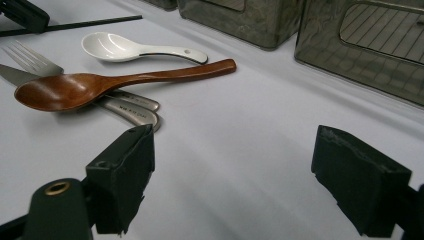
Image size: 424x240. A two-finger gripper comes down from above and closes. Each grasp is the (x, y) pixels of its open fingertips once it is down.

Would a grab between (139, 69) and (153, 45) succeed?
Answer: Yes

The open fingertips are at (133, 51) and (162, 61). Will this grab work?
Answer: No

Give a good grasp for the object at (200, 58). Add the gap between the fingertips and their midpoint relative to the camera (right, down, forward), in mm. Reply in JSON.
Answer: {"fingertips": [[111, 72], [135, 39]], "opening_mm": 62, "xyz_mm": [-95, -72, 236]}

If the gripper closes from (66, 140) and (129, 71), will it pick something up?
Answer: Yes

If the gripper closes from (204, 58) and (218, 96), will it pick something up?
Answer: No

